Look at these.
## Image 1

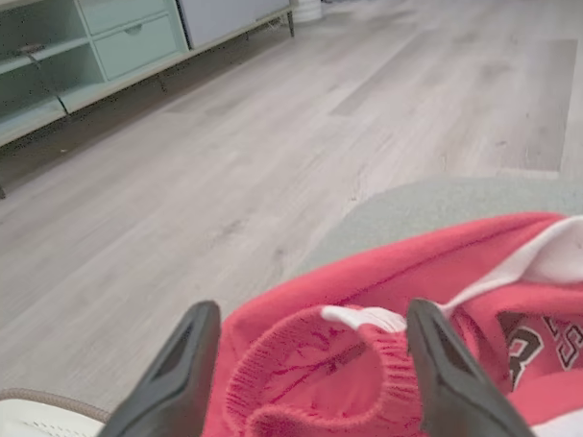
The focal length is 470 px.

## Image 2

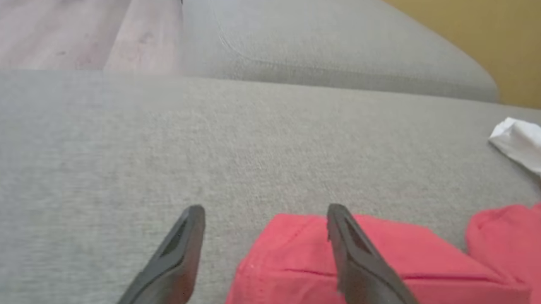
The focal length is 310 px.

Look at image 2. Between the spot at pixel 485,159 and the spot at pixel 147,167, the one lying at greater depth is the spot at pixel 485,159.
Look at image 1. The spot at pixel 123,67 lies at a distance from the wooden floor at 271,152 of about 77 cm.
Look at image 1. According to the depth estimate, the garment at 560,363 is 15 cm from the camera.
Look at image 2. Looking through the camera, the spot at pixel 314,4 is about 63 cm away.
